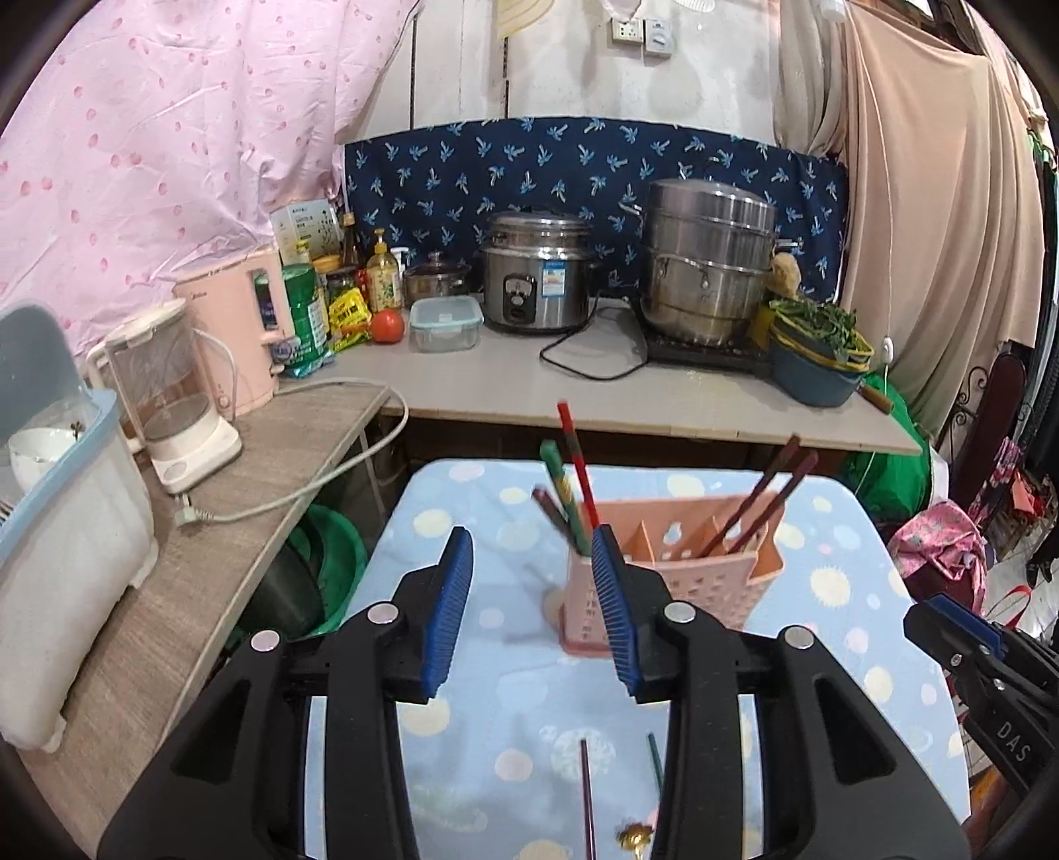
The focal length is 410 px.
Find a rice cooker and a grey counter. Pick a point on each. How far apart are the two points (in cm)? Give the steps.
Rice cooker: pixel (537, 278), depth: about 79.1 cm
Grey counter: pixel (596, 403), depth: about 65.2 cm
Gap in the image plane: about 28.0 cm
Depth gap = 79.1 - 65.2 = 13.9 cm
Distance = sqrt(gap in the image plane^2 + depth gap^2) = sqrt(28.0^2 + 13.9^2) = 31.3 cm
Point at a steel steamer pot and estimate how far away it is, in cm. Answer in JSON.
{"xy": [709, 258], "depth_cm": 65.4}
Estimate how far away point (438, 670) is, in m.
0.07
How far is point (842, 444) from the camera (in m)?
0.58
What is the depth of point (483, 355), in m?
0.80
